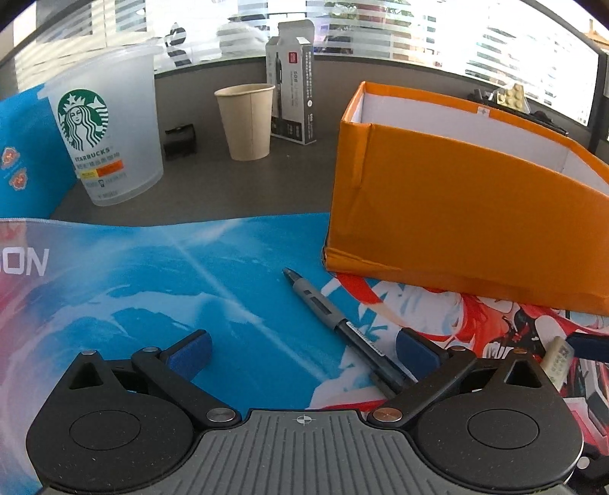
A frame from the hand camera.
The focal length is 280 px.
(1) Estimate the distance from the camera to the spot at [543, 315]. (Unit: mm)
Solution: 157
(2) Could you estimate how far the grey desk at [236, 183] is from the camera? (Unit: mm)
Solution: 295
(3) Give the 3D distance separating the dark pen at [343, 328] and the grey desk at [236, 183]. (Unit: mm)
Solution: 210
